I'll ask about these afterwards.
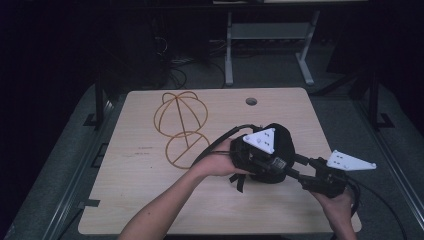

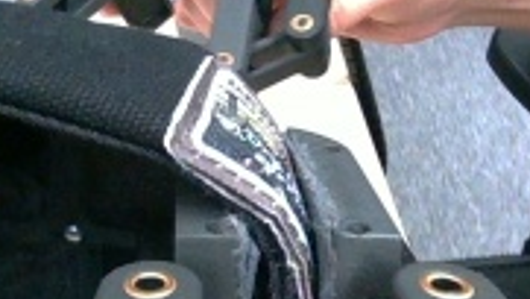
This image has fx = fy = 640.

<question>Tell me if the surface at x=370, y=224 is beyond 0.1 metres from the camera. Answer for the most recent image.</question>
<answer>no</answer>
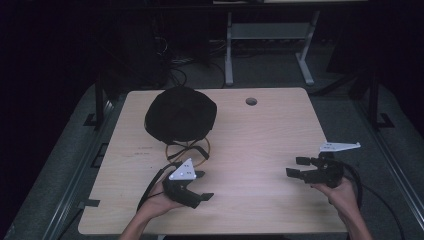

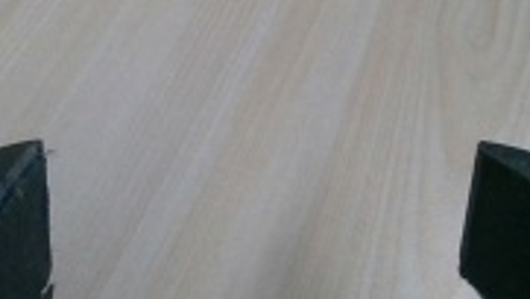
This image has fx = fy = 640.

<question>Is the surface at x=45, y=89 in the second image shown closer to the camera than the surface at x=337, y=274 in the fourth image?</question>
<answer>yes</answer>
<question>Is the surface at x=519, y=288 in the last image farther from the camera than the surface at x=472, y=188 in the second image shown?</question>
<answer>no</answer>
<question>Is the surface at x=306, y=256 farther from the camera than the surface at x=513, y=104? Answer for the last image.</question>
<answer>no</answer>
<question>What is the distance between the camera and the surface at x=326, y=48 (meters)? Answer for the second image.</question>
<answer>0.173</answer>
